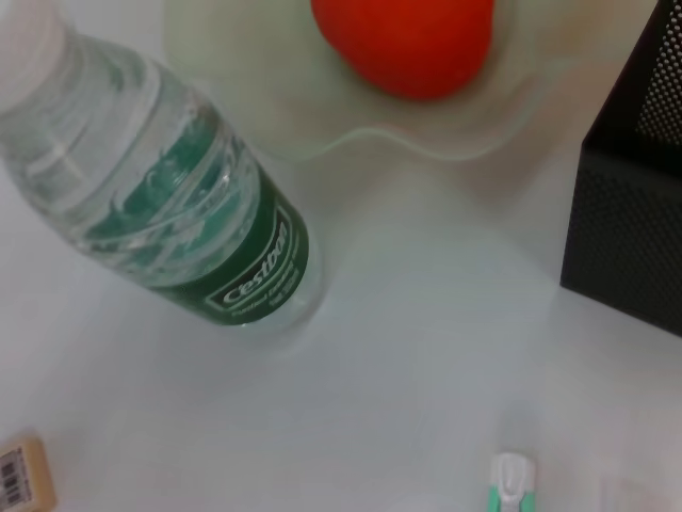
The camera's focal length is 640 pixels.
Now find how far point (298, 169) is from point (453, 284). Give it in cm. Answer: 9.4 centimeters
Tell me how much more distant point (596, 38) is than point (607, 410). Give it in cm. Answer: 5.2 centimeters
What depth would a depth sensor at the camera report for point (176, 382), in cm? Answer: 28.4 centimeters
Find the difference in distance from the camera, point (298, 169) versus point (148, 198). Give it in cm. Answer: 12.9 centimeters
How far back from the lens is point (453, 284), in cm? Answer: 26.8 centimeters
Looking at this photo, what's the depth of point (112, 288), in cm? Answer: 31.0 centimeters
